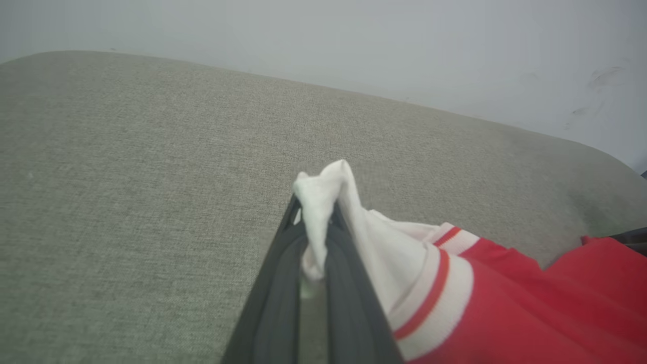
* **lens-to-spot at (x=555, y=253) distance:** 21.0cm
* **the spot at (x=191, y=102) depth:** 26.1cm
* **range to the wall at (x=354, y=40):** 49.2cm
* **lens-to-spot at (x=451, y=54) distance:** 51.9cm
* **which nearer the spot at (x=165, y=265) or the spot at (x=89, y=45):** the spot at (x=165, y=265)
